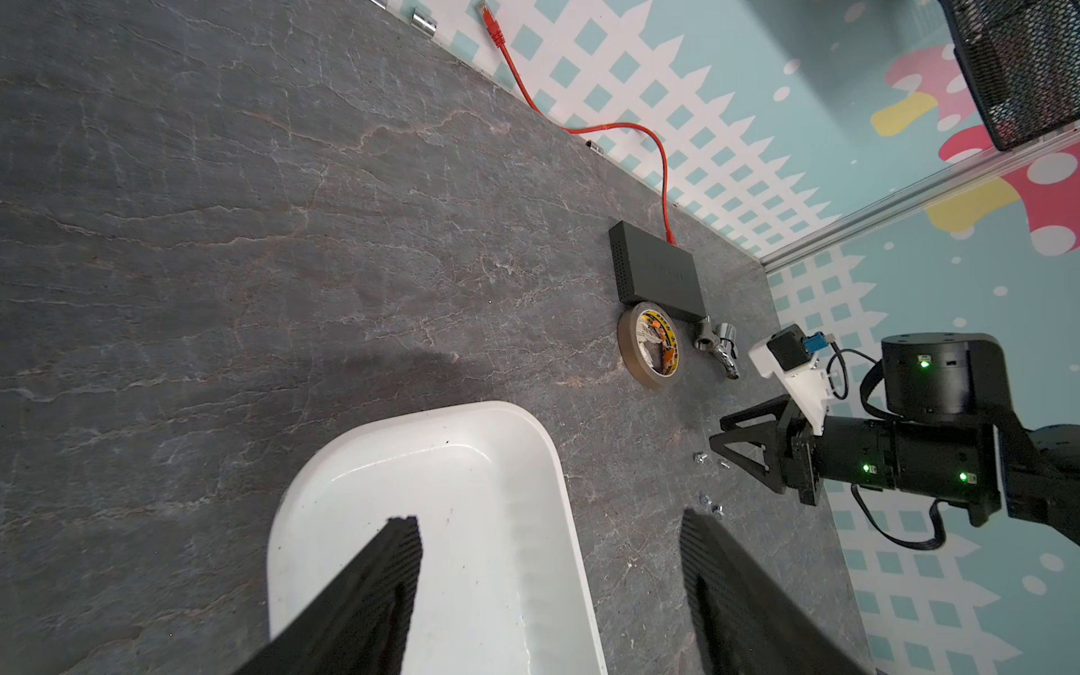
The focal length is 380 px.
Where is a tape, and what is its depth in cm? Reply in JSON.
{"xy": [647, 329], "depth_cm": 46.8}
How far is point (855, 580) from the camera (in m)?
0.67
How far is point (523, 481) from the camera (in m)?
0.27
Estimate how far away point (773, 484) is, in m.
0.39
